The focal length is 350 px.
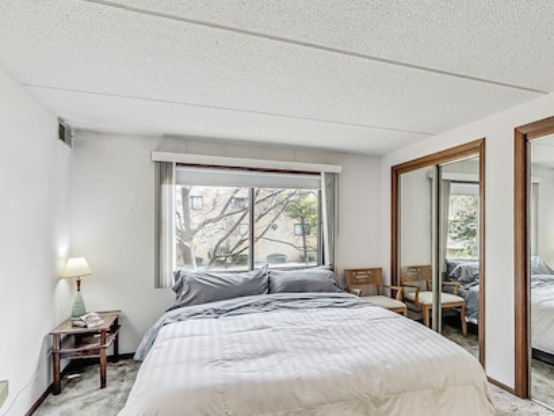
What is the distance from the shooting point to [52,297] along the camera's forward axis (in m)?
3.16

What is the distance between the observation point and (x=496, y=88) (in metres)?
2.36

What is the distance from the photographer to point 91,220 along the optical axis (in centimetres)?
377

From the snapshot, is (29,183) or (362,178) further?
(362,178)

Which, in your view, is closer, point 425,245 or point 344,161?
point 425,245

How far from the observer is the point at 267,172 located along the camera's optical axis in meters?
4.23

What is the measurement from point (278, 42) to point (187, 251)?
2760 millimetres

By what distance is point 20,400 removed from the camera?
8.26 ft

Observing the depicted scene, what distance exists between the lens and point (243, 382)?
67.6 inches

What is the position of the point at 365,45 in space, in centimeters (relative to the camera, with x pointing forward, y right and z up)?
(188, 49, 87)

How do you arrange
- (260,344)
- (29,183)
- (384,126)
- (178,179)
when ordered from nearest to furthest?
(260,344)
(29,183)
(384,126)
(178,179)

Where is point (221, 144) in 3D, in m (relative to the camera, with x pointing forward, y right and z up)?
(4.11, -0.60, 0.72)

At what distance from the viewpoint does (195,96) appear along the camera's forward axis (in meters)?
2.73

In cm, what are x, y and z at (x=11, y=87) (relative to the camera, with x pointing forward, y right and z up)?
(252, -170, 77)

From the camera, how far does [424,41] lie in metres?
1.80

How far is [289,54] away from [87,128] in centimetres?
255

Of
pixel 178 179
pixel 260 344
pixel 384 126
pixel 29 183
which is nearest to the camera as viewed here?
pixel 260 344

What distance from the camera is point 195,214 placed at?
4125 millimetres

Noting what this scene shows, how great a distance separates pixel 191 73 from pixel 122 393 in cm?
256

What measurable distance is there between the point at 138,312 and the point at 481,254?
3.49m

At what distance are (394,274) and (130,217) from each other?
316cm

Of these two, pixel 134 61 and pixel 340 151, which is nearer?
pixel 134 61

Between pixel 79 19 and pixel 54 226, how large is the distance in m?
2.06
